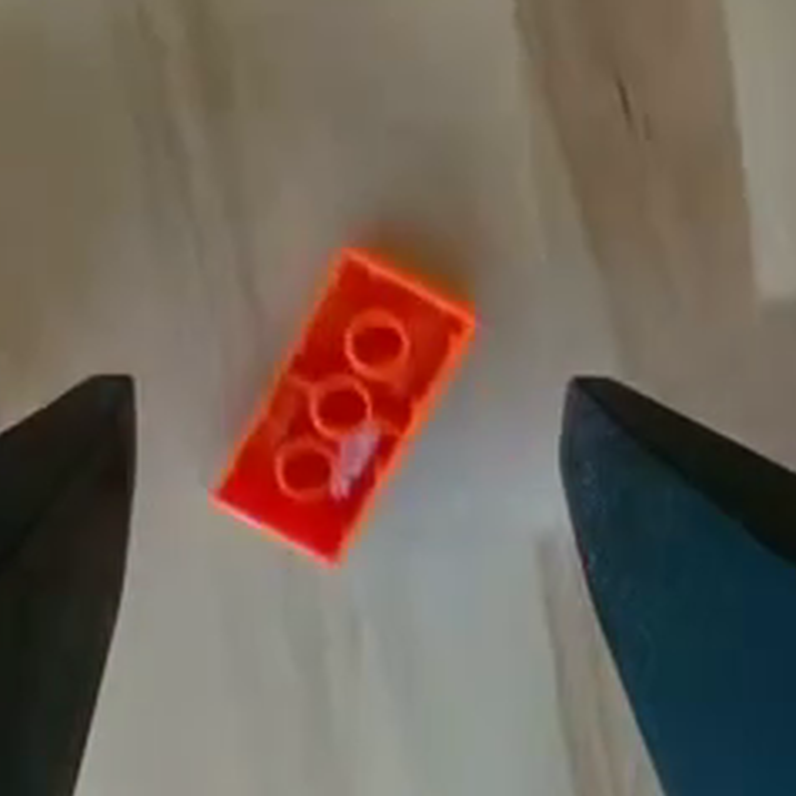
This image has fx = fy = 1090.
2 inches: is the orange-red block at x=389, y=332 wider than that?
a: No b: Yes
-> a
